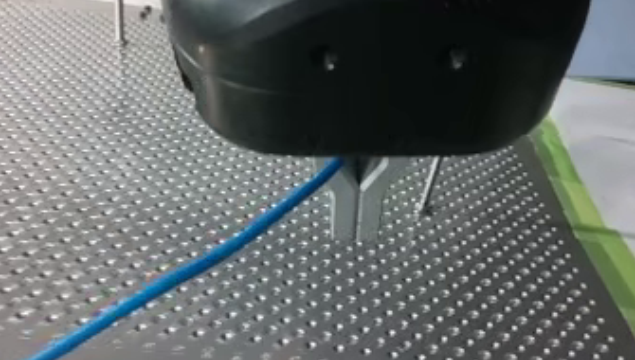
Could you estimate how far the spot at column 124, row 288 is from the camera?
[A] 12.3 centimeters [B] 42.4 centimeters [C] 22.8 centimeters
[B]
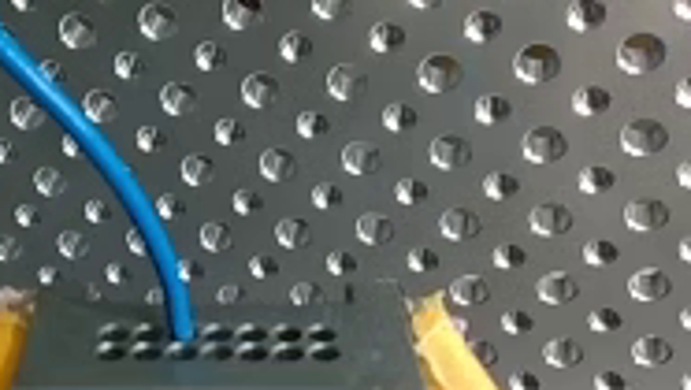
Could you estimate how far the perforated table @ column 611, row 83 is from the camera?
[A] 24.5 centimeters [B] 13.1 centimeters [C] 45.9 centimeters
[A]
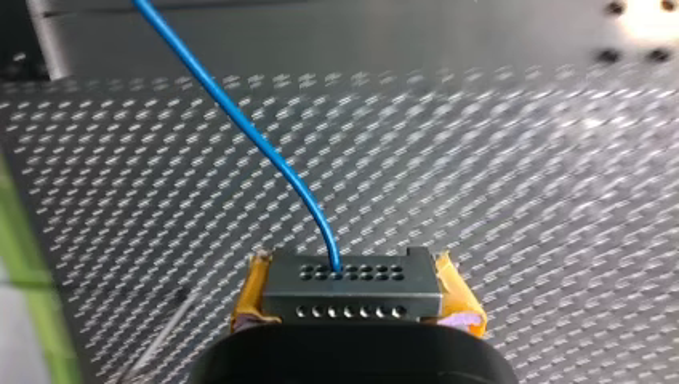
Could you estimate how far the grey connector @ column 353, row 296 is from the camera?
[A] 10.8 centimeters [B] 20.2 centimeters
[A]
